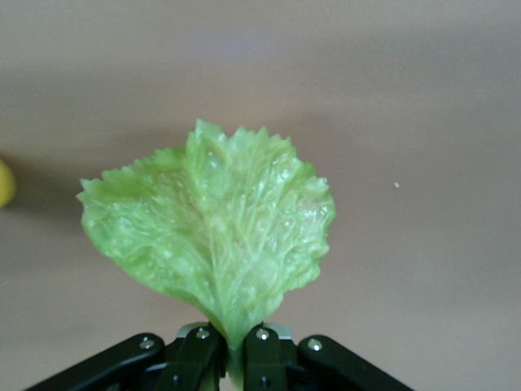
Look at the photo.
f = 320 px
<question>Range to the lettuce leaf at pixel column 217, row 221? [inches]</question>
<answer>About 4.9in.</answer>
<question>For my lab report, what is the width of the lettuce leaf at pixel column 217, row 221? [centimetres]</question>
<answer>8.2cm or so.</answer>
